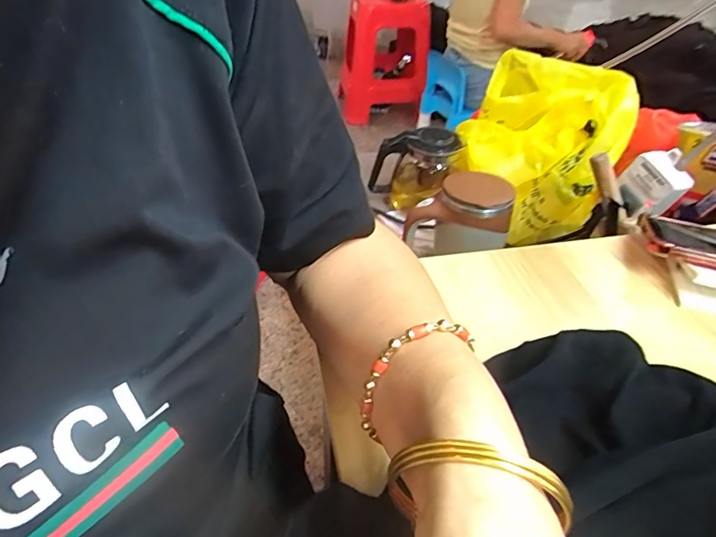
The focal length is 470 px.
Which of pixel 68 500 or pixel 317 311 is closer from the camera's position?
pixel 68 500

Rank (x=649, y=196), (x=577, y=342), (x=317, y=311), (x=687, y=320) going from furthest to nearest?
1. (x=649, y=196)
2. (x=687, y=320)
3. (x=577, y=342)
4. (x=317, y=311)

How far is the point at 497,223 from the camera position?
0.576 metres

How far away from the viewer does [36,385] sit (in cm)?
14.5

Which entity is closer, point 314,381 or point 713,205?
point 314,381

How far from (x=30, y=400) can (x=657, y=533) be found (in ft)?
0.871

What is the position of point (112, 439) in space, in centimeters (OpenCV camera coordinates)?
(-8.0, 5.6, 15.0)

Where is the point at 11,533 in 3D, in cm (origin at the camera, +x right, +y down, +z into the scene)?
(-10.4, 7.9, 13.7)

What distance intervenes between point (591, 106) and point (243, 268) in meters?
0.589

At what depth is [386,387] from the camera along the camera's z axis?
0.702 feet

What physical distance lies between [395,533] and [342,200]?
16.5 cm

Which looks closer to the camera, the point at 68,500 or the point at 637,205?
the point at 68,500

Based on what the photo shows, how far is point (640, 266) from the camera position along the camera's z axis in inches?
16.42

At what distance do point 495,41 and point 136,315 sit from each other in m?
1.639

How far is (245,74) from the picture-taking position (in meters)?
0.192

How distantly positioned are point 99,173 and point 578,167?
59.6cm

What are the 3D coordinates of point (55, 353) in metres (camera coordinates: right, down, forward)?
(-0.097, 0.027, 0.147)

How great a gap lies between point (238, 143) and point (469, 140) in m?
0.611

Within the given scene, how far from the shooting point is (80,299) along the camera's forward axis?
0.149 meters

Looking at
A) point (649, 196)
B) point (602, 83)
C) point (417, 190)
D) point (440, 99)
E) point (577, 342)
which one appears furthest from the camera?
point (440, 99)

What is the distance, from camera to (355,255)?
286 mm

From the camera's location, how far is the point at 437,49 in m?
1.851

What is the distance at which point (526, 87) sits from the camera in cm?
69.9
